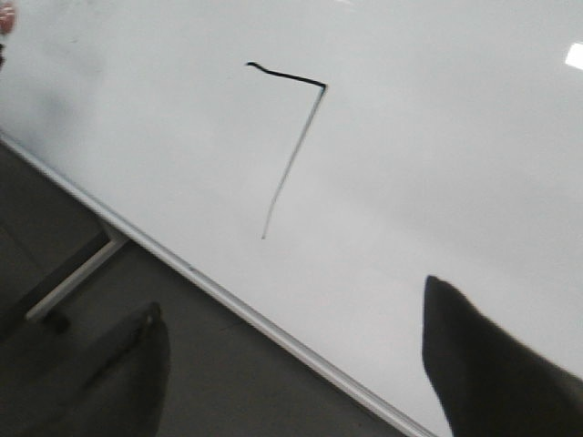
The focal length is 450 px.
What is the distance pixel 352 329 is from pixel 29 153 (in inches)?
20.41

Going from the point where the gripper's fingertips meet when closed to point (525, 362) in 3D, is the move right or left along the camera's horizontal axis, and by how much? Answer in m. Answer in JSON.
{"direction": "right", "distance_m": 0.038}

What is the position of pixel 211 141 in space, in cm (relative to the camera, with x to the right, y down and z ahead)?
(-8.0, -6.9, 46.9)

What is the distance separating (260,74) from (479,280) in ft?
0.86

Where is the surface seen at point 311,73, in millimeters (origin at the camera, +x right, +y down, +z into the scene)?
(20, -118, 392)

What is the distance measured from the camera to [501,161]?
32.2 centimetres

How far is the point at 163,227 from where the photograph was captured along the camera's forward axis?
0.54 meters

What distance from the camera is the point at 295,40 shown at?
394mm

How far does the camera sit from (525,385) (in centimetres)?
7.2

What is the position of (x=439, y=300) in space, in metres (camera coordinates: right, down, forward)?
(0.036, 0.022, 0.106)

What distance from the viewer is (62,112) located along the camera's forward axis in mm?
581

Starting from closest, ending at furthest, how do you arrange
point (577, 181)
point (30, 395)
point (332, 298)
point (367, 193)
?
point (30, 395)
point (577, 181)
point (367, 193)
point (332, 298)

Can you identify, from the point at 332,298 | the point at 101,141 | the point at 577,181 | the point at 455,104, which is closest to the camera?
the point at 577,181

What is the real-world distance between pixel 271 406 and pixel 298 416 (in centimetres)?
7.1

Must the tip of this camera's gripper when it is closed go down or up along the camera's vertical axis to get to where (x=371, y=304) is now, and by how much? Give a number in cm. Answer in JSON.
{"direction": "down", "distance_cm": 5.5}

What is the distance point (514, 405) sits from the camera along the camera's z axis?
0.07m

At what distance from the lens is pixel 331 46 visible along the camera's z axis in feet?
1.24

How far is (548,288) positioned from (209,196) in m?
0.33

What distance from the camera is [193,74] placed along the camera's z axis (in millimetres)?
460

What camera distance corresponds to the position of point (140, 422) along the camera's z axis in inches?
3.81

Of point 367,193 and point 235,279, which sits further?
point 235,279

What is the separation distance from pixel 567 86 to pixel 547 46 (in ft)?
0.10

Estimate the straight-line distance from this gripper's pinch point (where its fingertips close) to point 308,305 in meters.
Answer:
0.34

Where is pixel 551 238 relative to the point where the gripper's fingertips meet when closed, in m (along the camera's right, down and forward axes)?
(0.178, -0.011, 0.196)

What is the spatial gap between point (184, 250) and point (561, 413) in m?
0.49

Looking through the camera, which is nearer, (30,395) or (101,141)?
(30,395)

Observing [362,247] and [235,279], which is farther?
[235,279]
